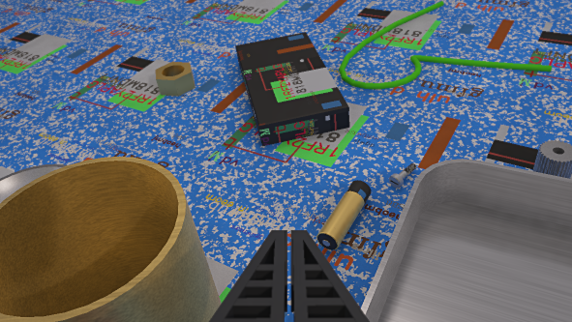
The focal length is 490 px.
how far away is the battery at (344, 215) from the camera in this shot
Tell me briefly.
Roughly 29.6 cm.

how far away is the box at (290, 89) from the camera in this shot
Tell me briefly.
Roughly 39.9 cm.

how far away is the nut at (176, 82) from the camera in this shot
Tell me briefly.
Roughly 44.1 cm.

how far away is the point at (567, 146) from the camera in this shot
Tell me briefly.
Roughly 30.9 cm.

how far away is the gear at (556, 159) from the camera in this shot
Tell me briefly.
Roughly 30.2 cm.

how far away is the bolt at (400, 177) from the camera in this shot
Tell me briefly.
Roughly 32.3 cm.

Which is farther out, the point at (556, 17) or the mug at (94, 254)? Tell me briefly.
The point at (556, 17).

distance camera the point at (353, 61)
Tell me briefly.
46.4 cm, roughly.

